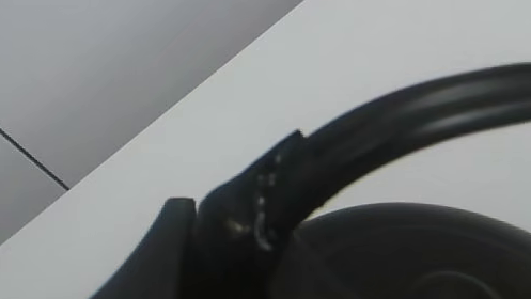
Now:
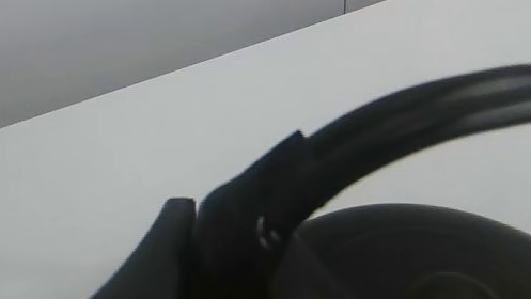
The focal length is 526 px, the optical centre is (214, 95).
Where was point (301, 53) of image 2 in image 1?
[322, 14]
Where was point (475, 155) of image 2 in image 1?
[527, 49]
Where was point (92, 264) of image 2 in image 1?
hidden
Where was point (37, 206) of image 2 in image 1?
[122, 246]
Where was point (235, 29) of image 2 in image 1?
[255, 15]
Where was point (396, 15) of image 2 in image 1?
out of view
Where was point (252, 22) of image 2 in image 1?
[269, 2]
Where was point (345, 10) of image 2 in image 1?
out of view
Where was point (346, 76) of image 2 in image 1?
[372, 19]
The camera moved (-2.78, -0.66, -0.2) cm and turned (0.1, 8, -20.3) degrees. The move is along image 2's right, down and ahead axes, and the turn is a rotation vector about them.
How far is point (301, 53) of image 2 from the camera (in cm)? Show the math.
In image 1: (322, 14)
Lens distortion: small
Without the rotation = (322, 14) rotated by (-0.1, -8, 20.3) degrees = (269, 46)
Parallax in x = 269 − 301 = -32 px
Pixels from centre = 269 − 214 = 55 px
Depth = (focal length × move right − pixels from centre × move ahead) / parallax = (526 × (-2.78) − 55 × (-0.2)) / (-32) = (-1462.28 − (-11)) / (-32) = -1451.28 / (-32) = 45.4 cm
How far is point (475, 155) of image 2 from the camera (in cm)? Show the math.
In image 1: (527, 49)
Lens distortion: small
Without the rotation = (527, 49) rotated by (-0.1, -8, 20.3) degrees = (433, 145)
Parallax in x = 433 − 475 = -42 px
Pixels from centre = 433 − 214 = 219 px
Depth = (focal length × move right − pixels from centre × move ahead) / parallax = (526 × (-2.78) − 219 × (-0.2)) / (-42) = (-1462.28 − (-43.8)) / (-42) = -1418.48 / (-42) = 33.8 cm
